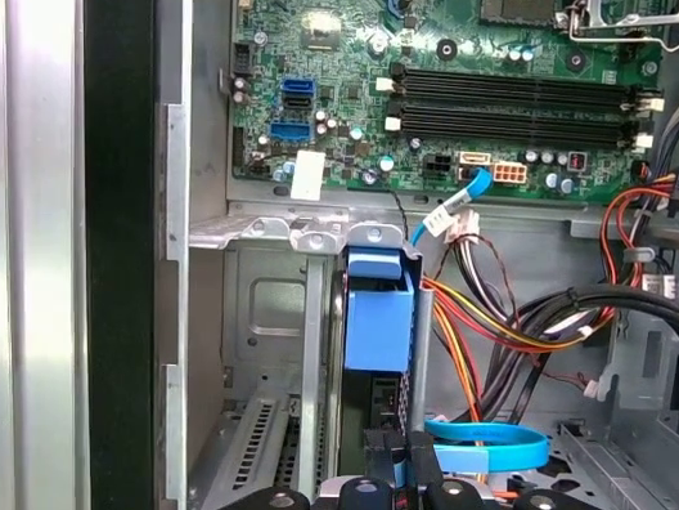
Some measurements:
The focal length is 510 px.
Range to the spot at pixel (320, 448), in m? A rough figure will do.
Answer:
Roughly 0.18 meters
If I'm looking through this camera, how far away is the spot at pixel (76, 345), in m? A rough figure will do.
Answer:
Roughly 0.34 meters
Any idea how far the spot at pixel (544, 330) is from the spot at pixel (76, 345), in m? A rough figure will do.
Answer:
Roughly 0.29 meters
